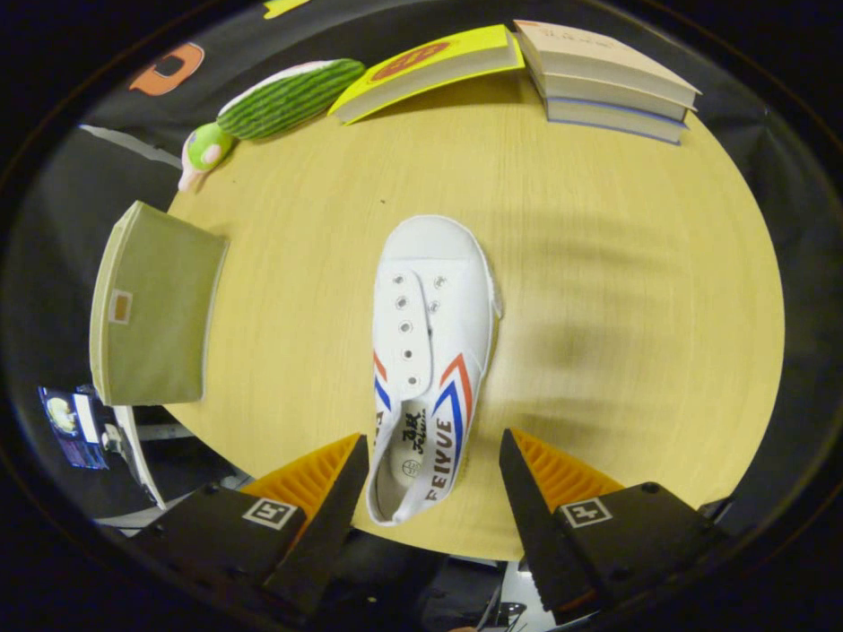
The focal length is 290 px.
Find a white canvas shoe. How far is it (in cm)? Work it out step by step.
Location: (437, 298)
Edges: (373, 368), (485, 374)
Apparent size = sqrt((485 - 373)**2 + (374 - 368)**2) = 112 px
Actual size ~ 7.2 cm
Depth = focal length * actual size / apparent size = 290 * 7.2 / 112 = 18.6 cm
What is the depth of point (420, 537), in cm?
19.4
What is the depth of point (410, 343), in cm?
18.0
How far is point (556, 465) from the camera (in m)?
0.105
